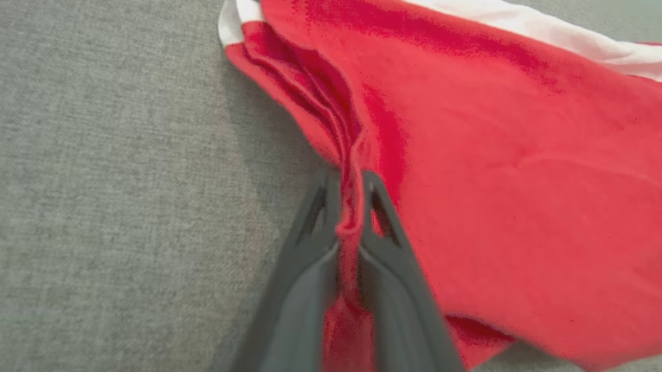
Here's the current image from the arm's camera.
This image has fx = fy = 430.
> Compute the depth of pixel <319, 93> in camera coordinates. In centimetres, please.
About 12.8 centimetres.
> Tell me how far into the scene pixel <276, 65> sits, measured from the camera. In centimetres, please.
About 13.5 centimetres from the camera.
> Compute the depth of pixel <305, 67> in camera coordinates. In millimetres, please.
Roughly 135 millimetres.
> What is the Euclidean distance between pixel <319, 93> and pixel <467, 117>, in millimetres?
It comes to 55 millimetres.
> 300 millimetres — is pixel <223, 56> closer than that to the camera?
yes
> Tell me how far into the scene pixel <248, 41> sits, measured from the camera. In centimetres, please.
Around 14.0 centimetres.
